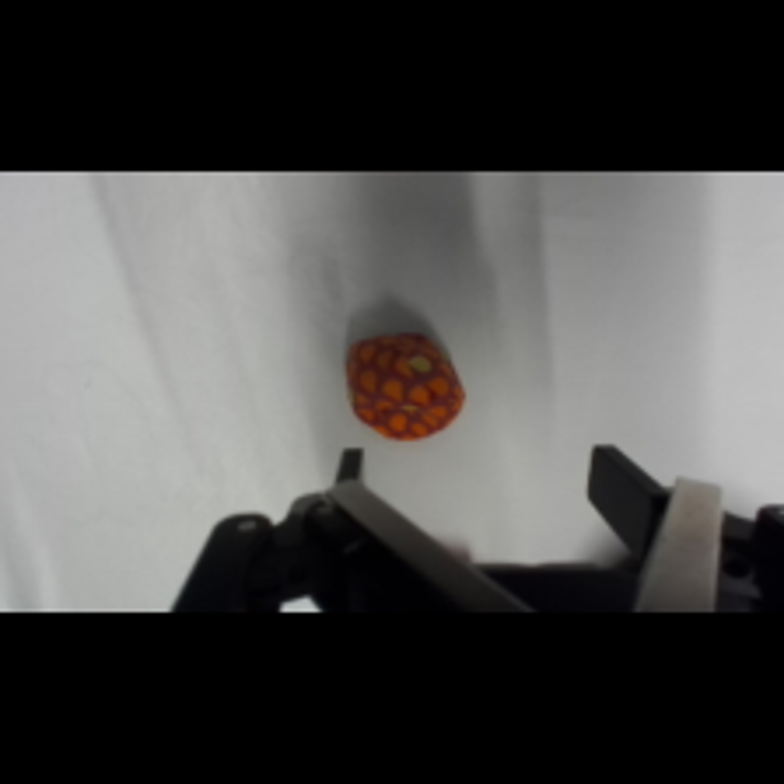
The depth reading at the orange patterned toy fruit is 21.6 centimeters.
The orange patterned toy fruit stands 5.6 centimeters high.
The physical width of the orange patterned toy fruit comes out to 5.6 centimeters.
